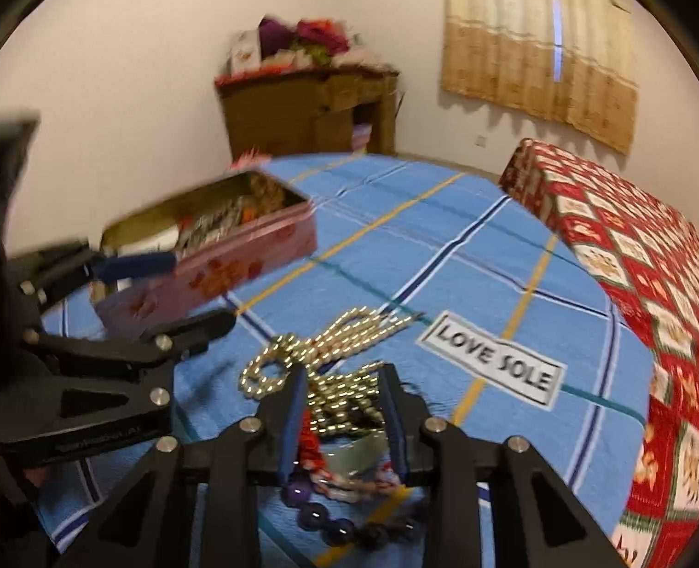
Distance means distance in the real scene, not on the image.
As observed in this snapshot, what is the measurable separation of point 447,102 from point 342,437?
88.19 inches

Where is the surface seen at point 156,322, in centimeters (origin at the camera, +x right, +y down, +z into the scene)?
(-14.7, 2.8, 17.7)

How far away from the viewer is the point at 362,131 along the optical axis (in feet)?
5.001

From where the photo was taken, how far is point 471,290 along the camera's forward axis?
0.662 ft

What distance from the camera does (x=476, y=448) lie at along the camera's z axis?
6.6 cm

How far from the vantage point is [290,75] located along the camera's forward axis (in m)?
0.943

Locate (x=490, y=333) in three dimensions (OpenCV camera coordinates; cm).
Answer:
(9.5, 3.2, 17.1)

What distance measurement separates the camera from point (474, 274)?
214 mm

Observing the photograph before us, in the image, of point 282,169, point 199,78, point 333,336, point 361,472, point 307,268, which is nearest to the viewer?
point 361,472

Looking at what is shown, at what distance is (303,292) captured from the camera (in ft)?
0.687

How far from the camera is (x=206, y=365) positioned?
0.159 m

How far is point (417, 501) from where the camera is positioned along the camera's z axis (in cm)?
9.9

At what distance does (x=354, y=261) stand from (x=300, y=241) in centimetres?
4.8

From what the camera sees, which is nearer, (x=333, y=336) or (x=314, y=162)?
(x=333, y=336)

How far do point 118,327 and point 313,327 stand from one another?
0.486 feet

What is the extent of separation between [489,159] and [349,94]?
1.299 m

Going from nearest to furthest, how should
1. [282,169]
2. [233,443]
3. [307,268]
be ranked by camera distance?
[233,443] → [307,268] → [282,169]

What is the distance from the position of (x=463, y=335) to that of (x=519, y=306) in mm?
57

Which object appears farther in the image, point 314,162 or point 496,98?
point 496,98

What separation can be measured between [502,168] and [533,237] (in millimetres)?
2038

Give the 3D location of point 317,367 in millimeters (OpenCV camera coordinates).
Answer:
(-18, 48, 159)

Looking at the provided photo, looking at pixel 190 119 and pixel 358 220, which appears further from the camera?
pixel 190 119

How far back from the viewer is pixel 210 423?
0.418ft
